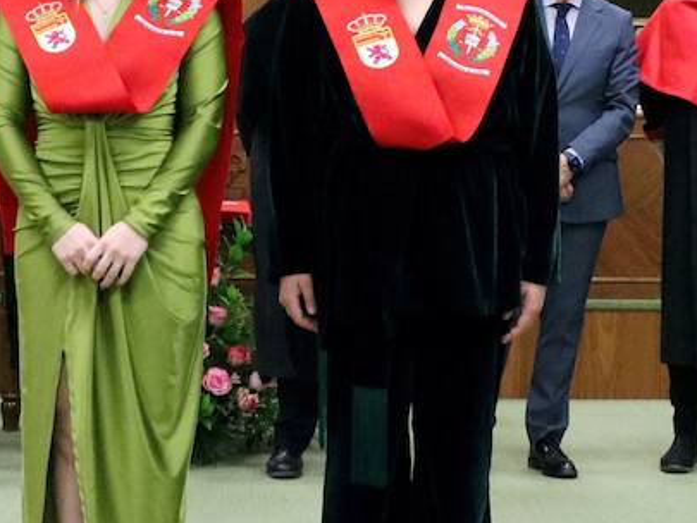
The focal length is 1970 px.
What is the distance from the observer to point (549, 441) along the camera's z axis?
551 centimetres

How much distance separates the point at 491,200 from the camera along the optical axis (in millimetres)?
3168

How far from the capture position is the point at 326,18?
10.4 feet

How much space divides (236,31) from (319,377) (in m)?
2.24

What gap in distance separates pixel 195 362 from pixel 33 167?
42cm

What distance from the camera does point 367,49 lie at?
312 cm

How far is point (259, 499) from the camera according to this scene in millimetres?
5124

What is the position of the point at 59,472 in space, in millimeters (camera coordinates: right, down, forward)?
(-479, 349, 3296)

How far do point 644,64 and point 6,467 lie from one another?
2170mm

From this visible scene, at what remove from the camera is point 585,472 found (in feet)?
18.2

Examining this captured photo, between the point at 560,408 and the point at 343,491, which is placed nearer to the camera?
the point at 343,491

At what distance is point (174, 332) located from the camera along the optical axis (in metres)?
3.25

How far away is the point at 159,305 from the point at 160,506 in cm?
33

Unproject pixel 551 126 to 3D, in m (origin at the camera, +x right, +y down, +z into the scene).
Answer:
(0.34, -0.22, 3.23)

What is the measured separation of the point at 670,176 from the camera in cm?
565

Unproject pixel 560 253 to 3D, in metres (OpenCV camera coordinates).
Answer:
(0.61, -0.02, 5.68)

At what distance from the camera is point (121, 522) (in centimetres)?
323

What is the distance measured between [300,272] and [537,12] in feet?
1.91

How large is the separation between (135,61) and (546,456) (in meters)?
2.62
